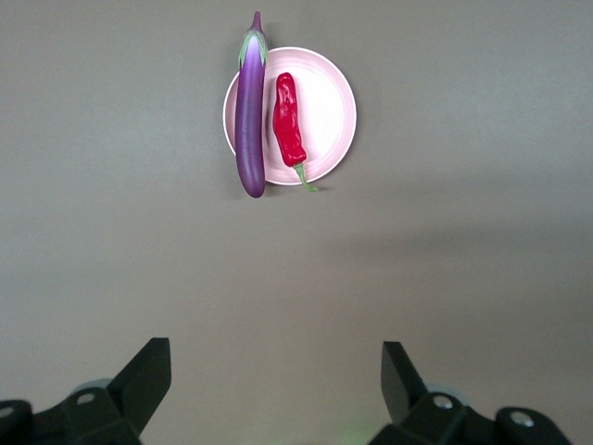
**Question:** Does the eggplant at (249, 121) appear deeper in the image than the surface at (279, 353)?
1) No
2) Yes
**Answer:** 1

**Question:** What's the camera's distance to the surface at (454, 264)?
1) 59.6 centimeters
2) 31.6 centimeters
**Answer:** 1

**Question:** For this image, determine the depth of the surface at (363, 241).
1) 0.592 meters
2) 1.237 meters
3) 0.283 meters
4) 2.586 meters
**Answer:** 1

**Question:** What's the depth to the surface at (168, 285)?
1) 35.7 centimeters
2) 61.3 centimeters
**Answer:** 2

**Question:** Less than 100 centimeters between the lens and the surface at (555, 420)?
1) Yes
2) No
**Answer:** 1

